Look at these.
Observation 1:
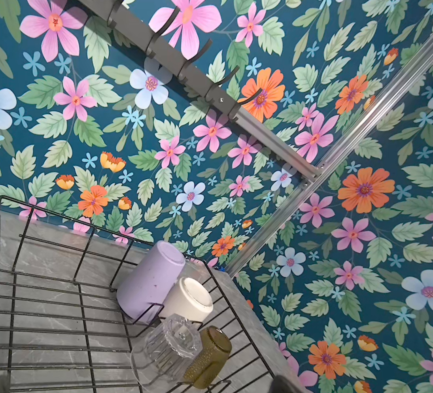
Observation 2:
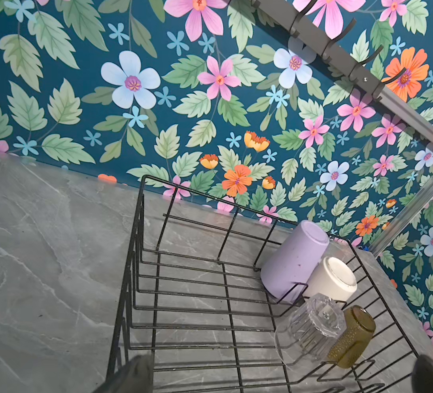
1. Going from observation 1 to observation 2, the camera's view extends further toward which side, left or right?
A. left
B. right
A
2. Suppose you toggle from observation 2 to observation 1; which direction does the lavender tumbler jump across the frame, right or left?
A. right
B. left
B
